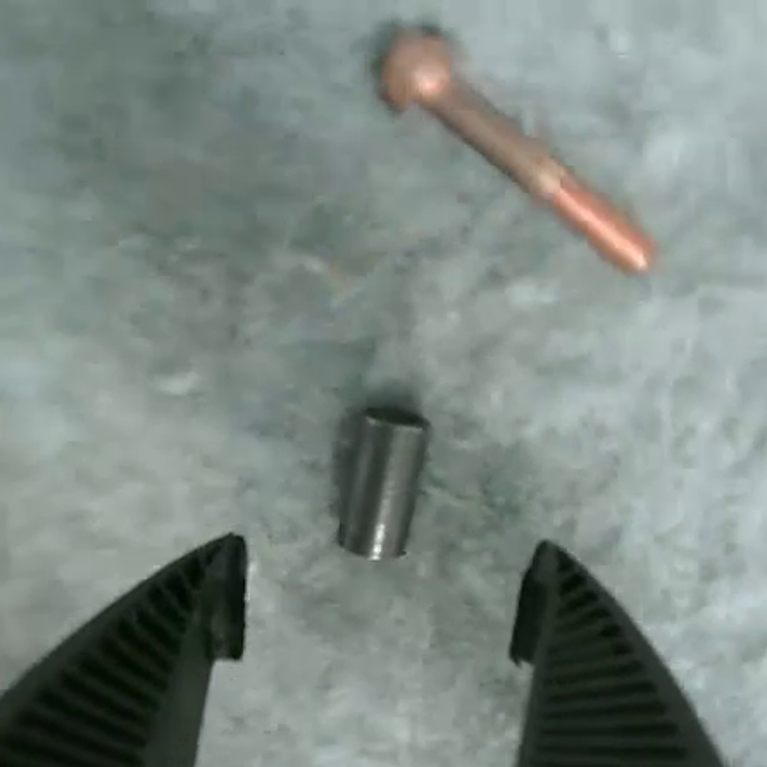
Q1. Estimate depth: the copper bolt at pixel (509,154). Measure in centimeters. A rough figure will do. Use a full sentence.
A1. The camera sees the copper bolt at pixel (509,154) at a depth of 17 centimeters.

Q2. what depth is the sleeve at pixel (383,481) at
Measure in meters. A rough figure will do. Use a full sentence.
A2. The range from the camera to the sleeve at pixel (383,481) is 0.18 meters.

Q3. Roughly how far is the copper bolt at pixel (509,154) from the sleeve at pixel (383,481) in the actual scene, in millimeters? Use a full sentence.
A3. Measured point to point, the copper bolt at pixel (509,154) and the sleeve at pixel (383,481) are 77 millimeters apart.

